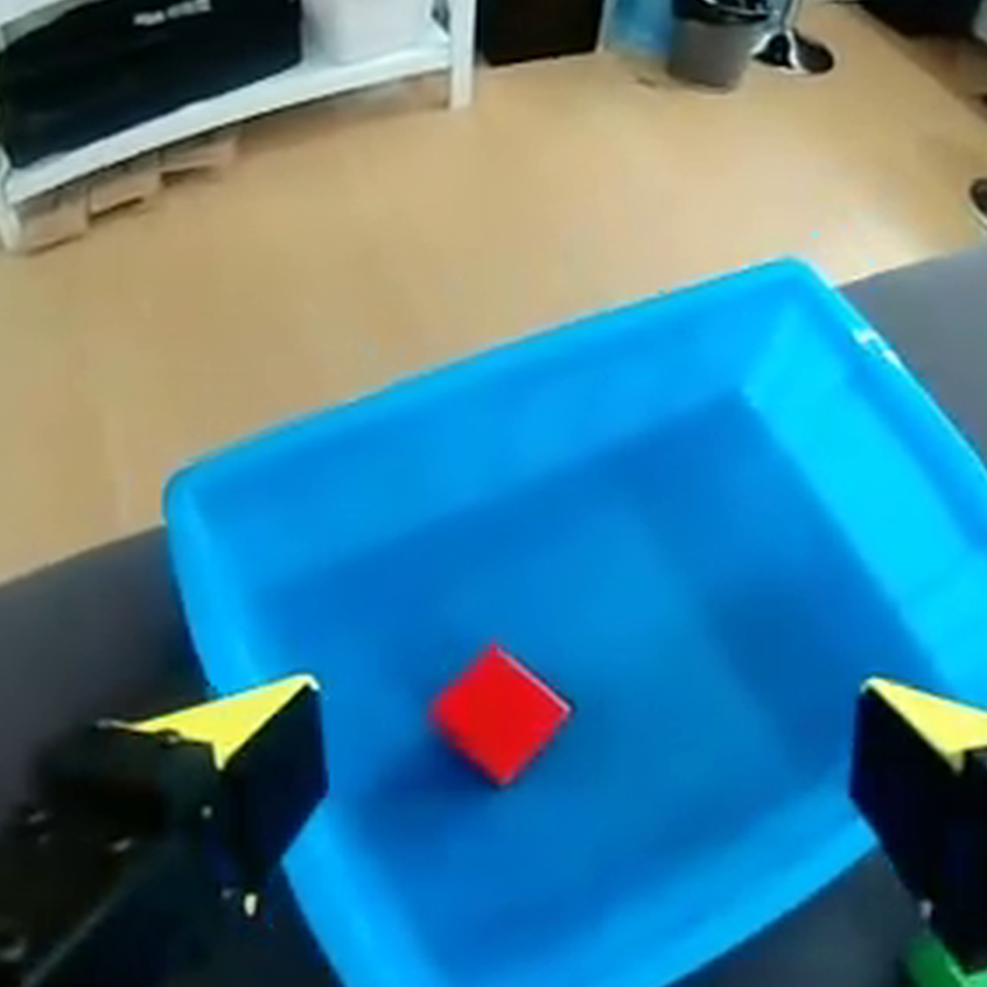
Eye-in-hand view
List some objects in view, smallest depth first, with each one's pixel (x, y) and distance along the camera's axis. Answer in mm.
- red cube: [498, 715]; 191 mm
- white metal shelf: [316, 78]; 1386 mm

